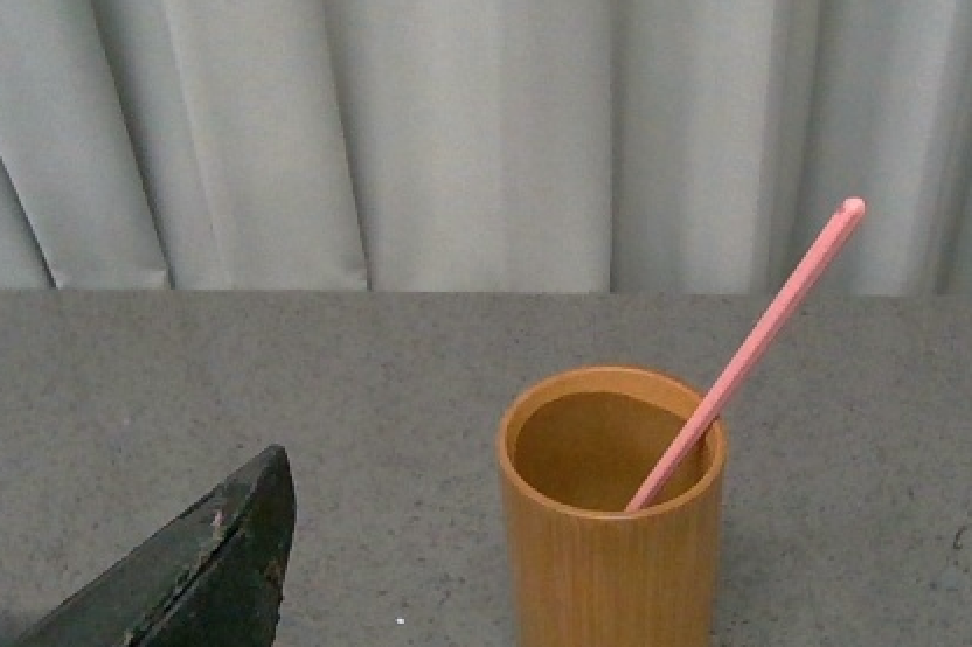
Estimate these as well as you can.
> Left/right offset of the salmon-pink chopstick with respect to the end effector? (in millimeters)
Roughly 79 mm to the right.
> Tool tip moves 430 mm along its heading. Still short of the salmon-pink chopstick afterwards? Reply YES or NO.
NO
